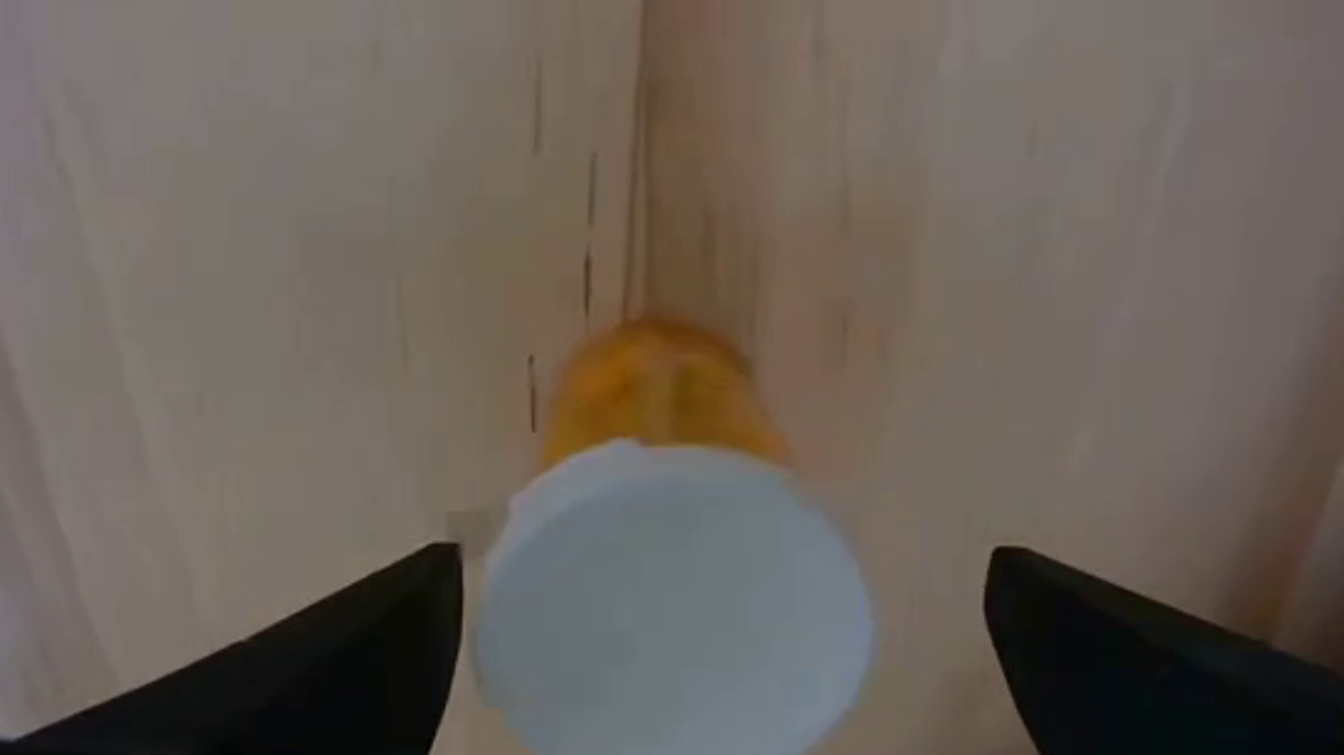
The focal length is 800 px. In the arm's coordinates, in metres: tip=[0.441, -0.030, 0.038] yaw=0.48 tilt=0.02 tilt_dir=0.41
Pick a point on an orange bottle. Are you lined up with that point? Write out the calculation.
Orange bottle: pixel (668, 603)
Where the gripper would land: (741, 588)
Gap right in the image ≈ -0.011 m
Gap up in the image ≈ 0.012 m
Image right, in the arm's axes = (cos(yaw), sin(yaw)) = (cos(0.48), sin(0.48)) = (0.887, 0.462)
Image up, in the arm's axes = (-sin(yaw), cos(yaw)) = (-0.462, 0.887)
Move = gap right × image right + gap up × image up = -0.011 × (0.887, 0.462) + 0.012 × (-0.462, 0.887) = (-0.015, 0.006) m
Target = tip + move = (0.441, -0.030) + (-0.015, 0.006) = (0.426, -0.024) m
Length of the move = √((-0.015)² + 0.006²) = 0.016 m
Lined up (within 0.02 m)? 0.016 < 0.02, so yes
